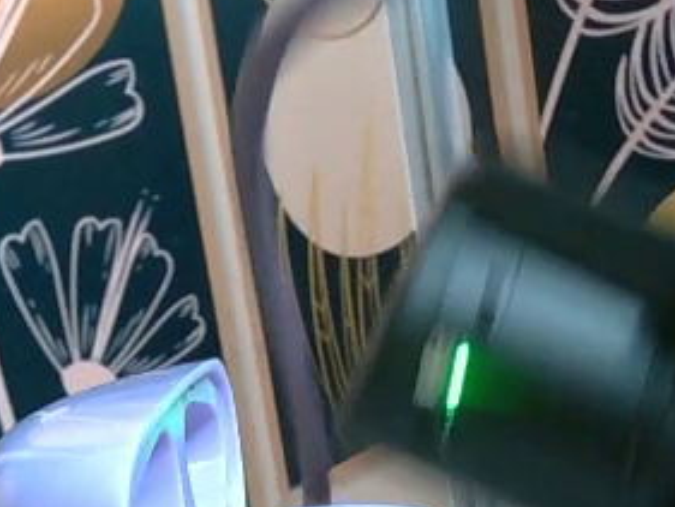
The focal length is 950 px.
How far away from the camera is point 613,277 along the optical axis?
0.173m

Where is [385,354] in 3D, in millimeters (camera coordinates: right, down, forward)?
(9, 18, 170)

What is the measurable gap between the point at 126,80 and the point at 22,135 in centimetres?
8.9

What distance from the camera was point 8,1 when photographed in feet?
1.883

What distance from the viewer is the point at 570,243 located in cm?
17.4

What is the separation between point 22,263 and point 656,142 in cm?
48.9

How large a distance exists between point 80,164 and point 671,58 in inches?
17.71

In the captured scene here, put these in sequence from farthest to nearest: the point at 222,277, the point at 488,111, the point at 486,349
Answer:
the point at 488,111 → the point at 222,277 → the point at 486,349

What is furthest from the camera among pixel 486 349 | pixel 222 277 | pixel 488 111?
pixel 488 111

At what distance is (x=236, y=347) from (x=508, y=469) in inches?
21.62

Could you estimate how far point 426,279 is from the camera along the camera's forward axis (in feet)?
0.556

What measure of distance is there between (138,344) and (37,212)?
111mm

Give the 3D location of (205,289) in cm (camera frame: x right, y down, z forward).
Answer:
(-9.4, 2.6, 68.0)

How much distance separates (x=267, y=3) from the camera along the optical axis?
74.1cm

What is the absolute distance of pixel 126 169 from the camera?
2.079 feet

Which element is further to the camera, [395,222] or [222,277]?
[395,222]

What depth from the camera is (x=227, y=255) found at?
0.698m

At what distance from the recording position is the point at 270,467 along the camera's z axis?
0.719 m

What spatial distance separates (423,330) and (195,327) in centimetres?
51.8

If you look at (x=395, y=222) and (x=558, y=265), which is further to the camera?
(x=395, y=222)

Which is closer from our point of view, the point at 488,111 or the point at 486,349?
the point at 486,349

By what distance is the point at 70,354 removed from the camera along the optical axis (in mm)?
593

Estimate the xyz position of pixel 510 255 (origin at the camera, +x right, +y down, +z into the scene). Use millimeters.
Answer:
(31, 1, 172)
